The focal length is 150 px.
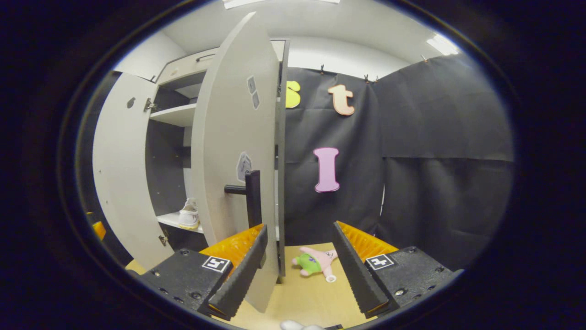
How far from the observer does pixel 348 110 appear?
33.32 inches

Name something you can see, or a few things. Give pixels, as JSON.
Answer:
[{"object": "black bar handle", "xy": [252, 198]}]

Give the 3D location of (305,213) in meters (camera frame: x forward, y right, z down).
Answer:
(0.924, 0.078, 0.338)

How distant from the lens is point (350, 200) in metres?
0.922

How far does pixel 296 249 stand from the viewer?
2.505 ft

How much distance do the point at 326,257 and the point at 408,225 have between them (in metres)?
0.566

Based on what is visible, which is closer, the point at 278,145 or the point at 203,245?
the point at 278,145

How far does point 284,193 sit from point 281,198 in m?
0.568

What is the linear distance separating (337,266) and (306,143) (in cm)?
82.0

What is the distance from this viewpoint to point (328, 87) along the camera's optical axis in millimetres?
836

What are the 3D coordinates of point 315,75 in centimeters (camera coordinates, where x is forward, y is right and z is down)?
(82.6, 15.6, -73.5)

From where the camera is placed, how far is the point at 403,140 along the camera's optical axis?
2.201ft

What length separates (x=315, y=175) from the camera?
0.904 m

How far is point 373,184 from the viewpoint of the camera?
0.900 meters

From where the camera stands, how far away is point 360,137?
2.866 feet

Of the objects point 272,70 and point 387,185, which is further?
point 387,185

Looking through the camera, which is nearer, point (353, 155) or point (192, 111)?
point (192, 111)

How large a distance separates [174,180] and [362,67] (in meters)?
1.518
